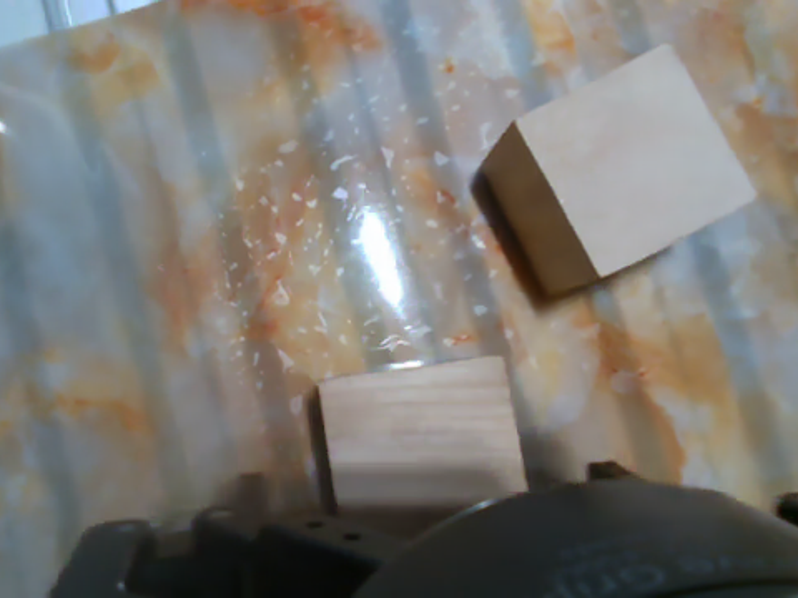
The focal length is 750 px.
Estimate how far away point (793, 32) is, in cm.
30.5
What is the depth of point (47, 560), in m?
0.296
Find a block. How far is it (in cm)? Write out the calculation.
Pixel: (614, 171)
Edge pixels: (572, 94), (655, 251)
Apparent size = √((655 - 572)² + (251 - 94)²) = 178 px
True size ≈ 5.7 cm
Distance from the camera = focal length · true size / apparent size = 750 · 5.7 / 178 = 24.0 cm
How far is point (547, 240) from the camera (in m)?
0.268
